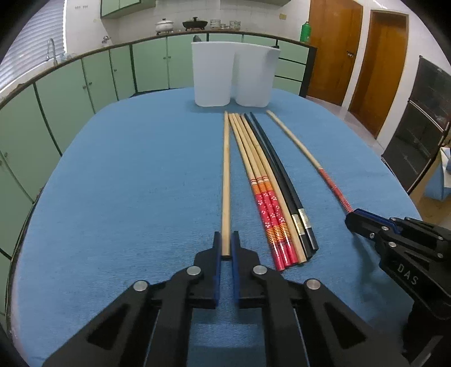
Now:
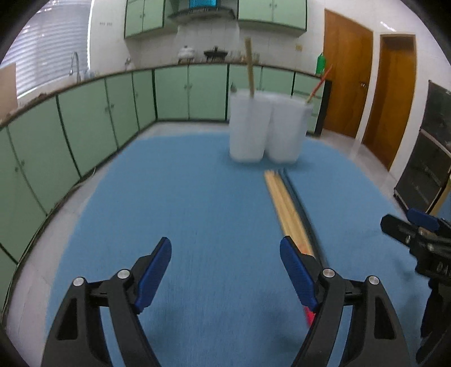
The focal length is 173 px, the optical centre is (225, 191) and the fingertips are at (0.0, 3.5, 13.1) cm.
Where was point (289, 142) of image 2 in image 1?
[256, 85]
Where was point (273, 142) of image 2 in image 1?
[239, 86]
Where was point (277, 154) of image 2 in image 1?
[244, 98]
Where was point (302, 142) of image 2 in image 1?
[273, 89]
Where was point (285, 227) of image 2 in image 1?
[246, 160]
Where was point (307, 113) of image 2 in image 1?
[272, 57]
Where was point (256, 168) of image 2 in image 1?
[221, 111]
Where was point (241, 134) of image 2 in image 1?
[204, 79]
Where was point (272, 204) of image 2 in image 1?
[234, 139]
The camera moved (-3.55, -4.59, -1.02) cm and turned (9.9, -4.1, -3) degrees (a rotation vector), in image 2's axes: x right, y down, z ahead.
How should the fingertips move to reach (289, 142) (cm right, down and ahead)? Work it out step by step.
Same point in image 1: (256, 85)
Lens distortion: noticeable, but triangulation still works here
Corrected for the turn = (256, 85) rotated by (-9.9, 4.1, 3) degrees = (270, 123)
Parallax in x = 270 − 289 = -19 px
Pixels from centre = 270 − 225 = 45 px
Depth = (focal length × move right − pixels from centre × move ahead) ÷ parallax = (173 × (-3.55) − 45 × (-1.02)) ÷ (-19) = (-614.15 − (-45.9)) ÷ (-19) = -568.25 ÷ (-19) = 29.9 cm
Right of the camera ≈ 12.1 cm
Down from the camera ≈ -9.2 cm
From the fingertips = (right, down, depth) − fingertips = (12.1, -9.2, 29.9) − (0.0, 3.5, 13.1) = (12.1, -12.7, 16.8) cm
Is that point where the fingertips would close? no
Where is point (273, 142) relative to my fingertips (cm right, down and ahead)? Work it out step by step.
Same point in image 1: (239, 86)
Lens distortion: noticeable, but triangulation still works here
Corrected for the turn = (239, 86) rotated by (-9.9, 4.1, 3) degrees = (254, 124)
Parallax in x = 254 − 273 = -19 px
Pixels from centre = 254 − 225 = 29 px
Depth = (focal length × move right − pixels from centre × move ahead) ÷ parallax = (173 × (-3.55) − 29 × (-1.02)) ÷ (-19) = (-614.15 − (-29.58)) ÷ (-19) = -584.57 ÷ (-19) = 30.8 cm
Right of the camera ≈ 9.1 cm
Down from the camera ≈ -9.3 cm
From the fingertips = (right, down, depth) − fingertips = (9.1, -9.3, 30.8) − (0.0, 3.5, 13.1) = (9.1, -12.8, 17.7) cm
Is that point where the fingertips would close? no
